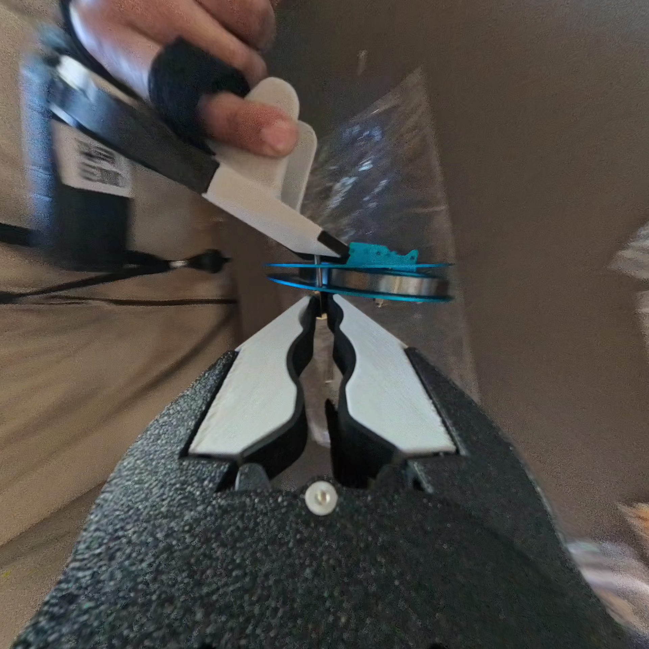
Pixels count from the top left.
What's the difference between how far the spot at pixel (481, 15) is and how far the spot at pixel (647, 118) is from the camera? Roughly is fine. 30 mm
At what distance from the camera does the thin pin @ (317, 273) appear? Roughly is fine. 133 mm
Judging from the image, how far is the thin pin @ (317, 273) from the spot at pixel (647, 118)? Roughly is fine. 194 mm
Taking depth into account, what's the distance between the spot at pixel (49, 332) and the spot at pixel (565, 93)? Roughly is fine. 418 mm
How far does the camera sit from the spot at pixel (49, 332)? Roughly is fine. 241 mm
